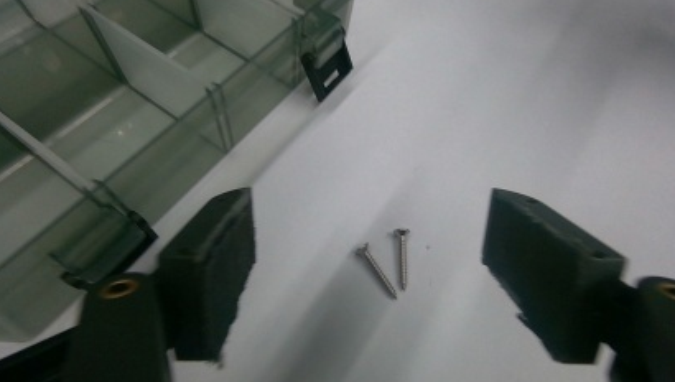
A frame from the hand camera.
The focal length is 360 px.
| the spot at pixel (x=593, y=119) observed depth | 20.1cm. |
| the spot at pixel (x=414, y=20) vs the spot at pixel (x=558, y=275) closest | The spot at pixel (x=558, y=275). |
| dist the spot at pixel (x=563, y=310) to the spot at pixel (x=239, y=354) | 10.4cm. |
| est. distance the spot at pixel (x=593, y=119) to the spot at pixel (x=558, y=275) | 17.6cm. |
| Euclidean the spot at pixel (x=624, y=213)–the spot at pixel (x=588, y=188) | 2.0cm. |
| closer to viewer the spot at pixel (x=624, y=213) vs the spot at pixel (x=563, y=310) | The spot at pixel (x=563, y=310). |
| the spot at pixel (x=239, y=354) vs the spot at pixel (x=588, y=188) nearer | The spot at pixel (x=239, y=354). |
